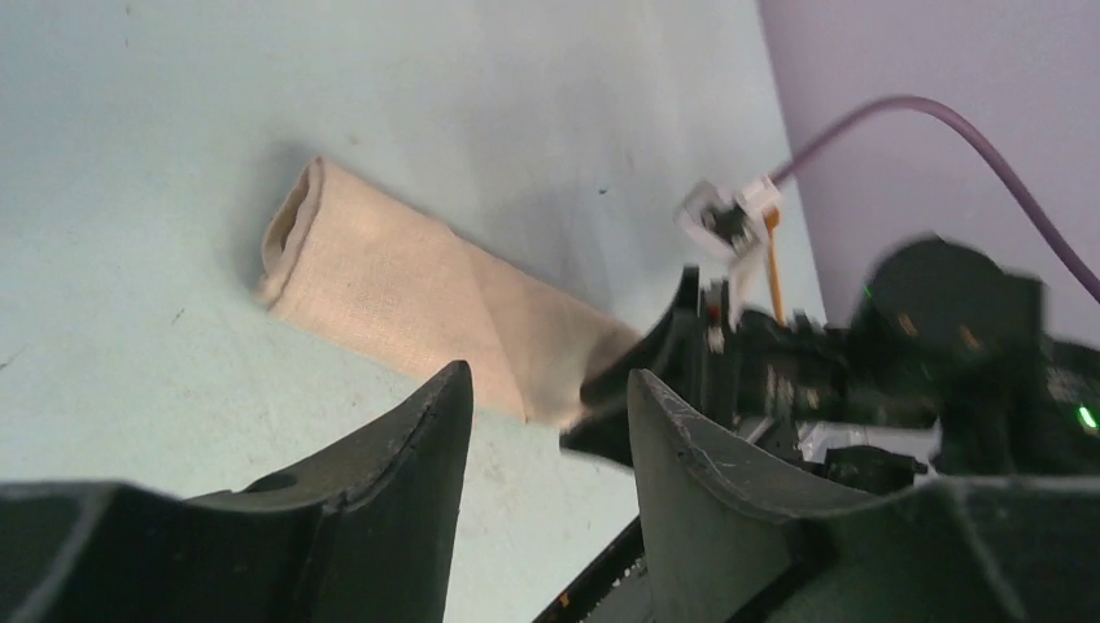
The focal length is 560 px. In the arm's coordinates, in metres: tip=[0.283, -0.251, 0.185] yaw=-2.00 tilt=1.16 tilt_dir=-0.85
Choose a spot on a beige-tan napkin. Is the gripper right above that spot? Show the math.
Beige-tan napkin: at (376, 279)
Spot straight below the gripper: (310, 381)
Gap right in the picture ~ 0.023 m
Gap up in the picture ~ 0.051 m
Picture right, in the arm's axes = (cos(yaw), sin(yaw)) = (cos(-2.00), sin(-2.00)) = (-0.416, -0.909)
Picture up, in the arm's axes = (-sin(yaw), cos(yaw)) = (0.909, -0.416)
Move = gap right * picture right + gap up * picture up = 0.023 * (-0.416, -0.909) + 0.051 * (0.909, -0.416) = (0.037, -0.042) m
Goal = tip + move = (0.283, -0.251) + (0.037, -0.042) = (0.320, -0.293) m
Length of the move = sqrt(0.037**2 + (-0.042)**2) = 0.056 m
Lined up (within 0.02 m)? 0.056 >= 0.02, so no
